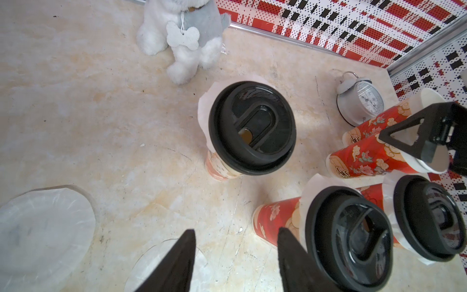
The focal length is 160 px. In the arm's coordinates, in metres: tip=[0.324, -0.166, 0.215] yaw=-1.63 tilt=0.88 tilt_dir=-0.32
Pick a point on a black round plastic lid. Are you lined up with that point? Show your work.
Black round plastic lid: at (347, 227)
Spot straight below the gripper: (199, 221)
Offset right in the image ≈ 0.109 m
Offset up in the image ≈ 0.001 m
Image right, in the arm's axes = (cos(yaw), sin(yaw)) = (cos(-1.63), sin(-1.63)) = (-0.059, -0.998)
Image up, in the arm's axes = (-sin(yaw), cos(yaw)) = (0.998, -0.059)
Move = offset right * image right + offset up * image up = 0.109 * (-0.059, -0.998) + 0.001 * (0.998, -0.059) = (-0.005, -0.109) m
Goal = tip + move = (0.324, -0.166) + (-0.005, -0.109) = (0.319, -0.275) m
Length of the move = sqrt((-0.005)^2 + (-0.109)^2) = 0.109 m
Lined up (within 0.02 m)? 0.109 >= 0.02, so no
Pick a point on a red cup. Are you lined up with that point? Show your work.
Red cup: at (276, 215)
Spot straight below the gripper: (199, 221)
Offset right in the image ≈ 0.092 m
Offset up in the image ≈ 0.009 m
Image right, in the arm's axes = (cos(yaw), sin(yaw)) = (cos(-1.63), sin(-1.63)) = (-0.059, -0.998)
Image up, in the arm's axes = (-sin(yaw), cos(yaw)) = (0.998, -0.059)
Move = offset right * image right + offset up * image up = 0.092 * (-0.059, -0.998) + 0.009 * (0.998, -0.059) = (0.004, -0.092) m
Goal = tip + move = (0.324, -0.166) + (0.004, -0.092) = (0.328, -0.258) m
Length of the move = sqrt(0.004^2 + (-0.092)^2) = 0.092 m
Lined up (within 0.02 m)? 0.092 >= 0.02, so no
